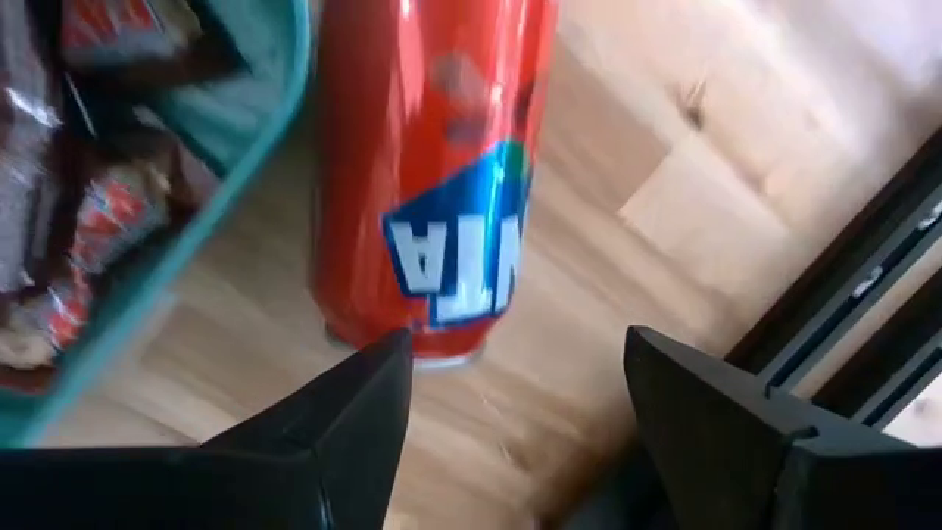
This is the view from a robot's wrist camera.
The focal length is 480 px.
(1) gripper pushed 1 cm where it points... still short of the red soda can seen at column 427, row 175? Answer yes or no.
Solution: Yes.
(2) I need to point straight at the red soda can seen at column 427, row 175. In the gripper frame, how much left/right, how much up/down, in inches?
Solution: 0.9 in left, 1.4 in up.
